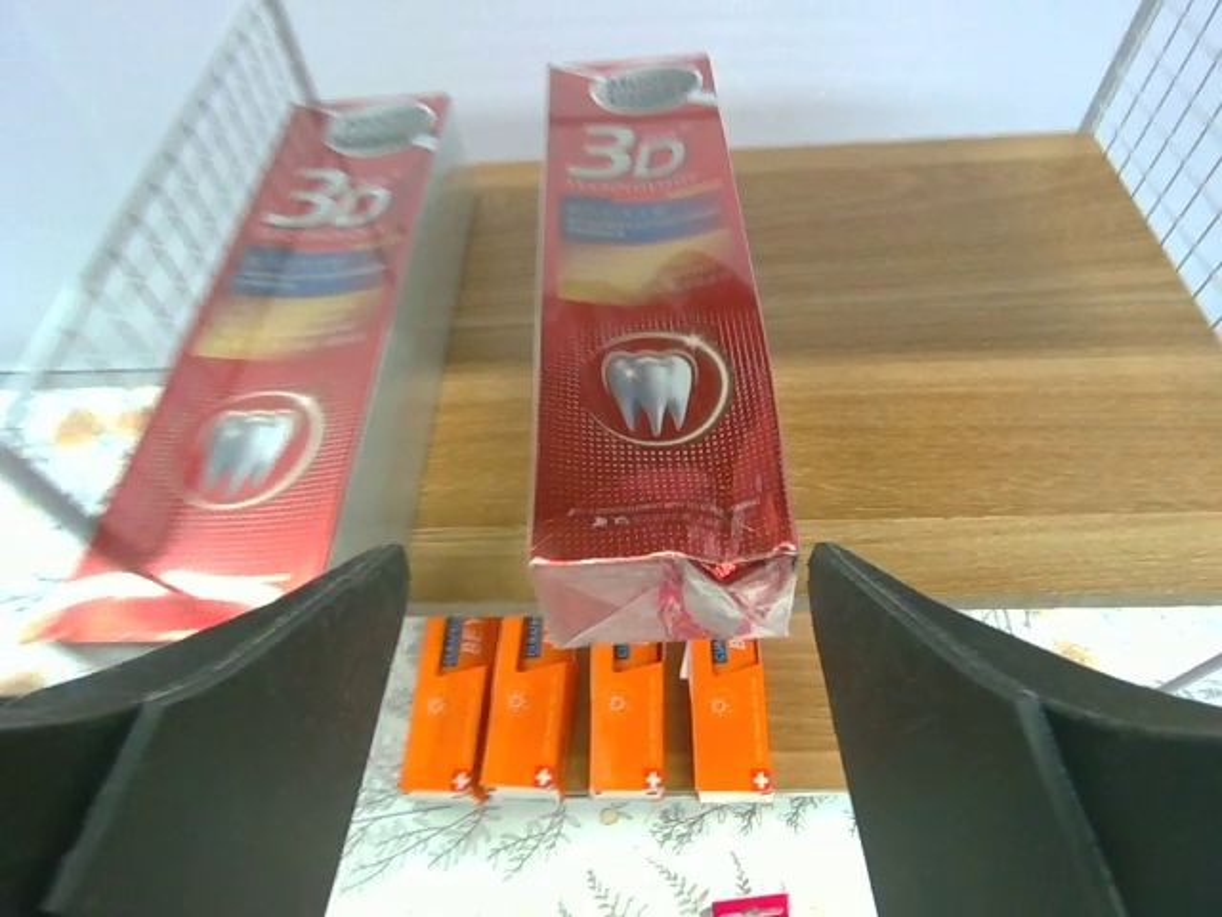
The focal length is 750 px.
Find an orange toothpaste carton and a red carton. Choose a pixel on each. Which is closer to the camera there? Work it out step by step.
Orange toothpaste carton: at (537, 673), depth ≈ 38.2 cm
Red carton: at (663, 535), depth ≈ 14.7 cm
Compare the depths: 14.7 < 38.2
Closer to the camera: red carton
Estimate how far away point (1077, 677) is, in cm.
8.2
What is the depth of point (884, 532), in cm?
19.0
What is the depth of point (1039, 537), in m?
0.186
